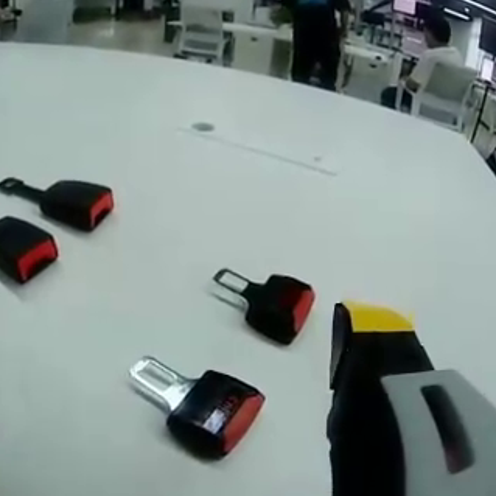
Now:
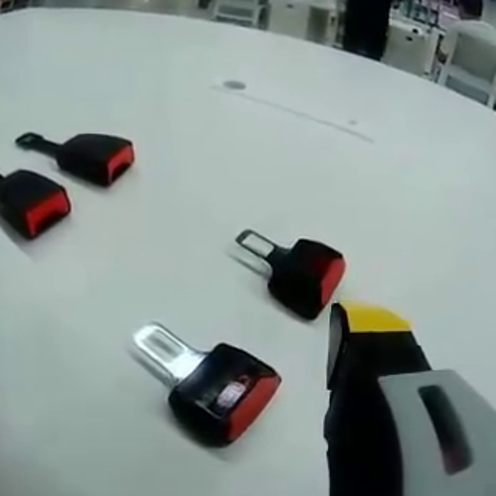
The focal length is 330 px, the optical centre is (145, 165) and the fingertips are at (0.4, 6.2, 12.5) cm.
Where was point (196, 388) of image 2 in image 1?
[191, 410]
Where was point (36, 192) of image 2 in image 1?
[25, 239]
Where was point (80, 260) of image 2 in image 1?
[70, 303]
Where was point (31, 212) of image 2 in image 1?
[22, 258]
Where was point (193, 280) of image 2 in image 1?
[177, 317]
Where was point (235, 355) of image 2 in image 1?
[222, 379]
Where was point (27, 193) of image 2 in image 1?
[16, 241]
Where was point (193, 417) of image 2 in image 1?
[190, 435]
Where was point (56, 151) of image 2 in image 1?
[39, 197]
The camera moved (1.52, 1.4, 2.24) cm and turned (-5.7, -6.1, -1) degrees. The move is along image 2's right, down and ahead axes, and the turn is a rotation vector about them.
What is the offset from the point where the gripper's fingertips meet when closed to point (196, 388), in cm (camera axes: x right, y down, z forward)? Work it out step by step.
Match in image 1: (191, 410)
Lens distortion: large, but it mostly cancels out here
Corrected for the turn = (191, 410) rotated by (5.7, 6.1, 1) degrees = (219, 367)
Disparity in x = 219 - 196 = 23 px
Pixels from centre = 219 - 145 = 74 px
Depth = (focal length * move right - pixels from centre * move ahead) / disparity = (330 * 1.52 - 74 * 2.24) / 23 = (501.6 - 165.76) / 23 = 335.84 / 23 = 14.6 cm
Right of the camera: about 2.7 cm
Down from the camera: about 12.0 cm
From the fingertips = (right, down, depth) - fingertips = (2.7, 12.0, 14.6) - (0.4, 6.2, 12.5) = (2.3, 5.8, 2.1) cm
Between the fingers? no
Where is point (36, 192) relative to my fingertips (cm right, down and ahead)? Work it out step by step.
Match in image 1: (25, 239)
Lens distortion: too large to triangulate
Depth by eye: about 27.7 cm
Right of the camera: about -9.6 cm
Down from the camera: about 2.3 cm
From the fingertips = (right, down, depth) - fingertips = (-9.6, 2.3, 27.7) - (0.4, 6.2, 12.5) = (-10.0, -3.9, 15.2) cm
Between the fingers? no
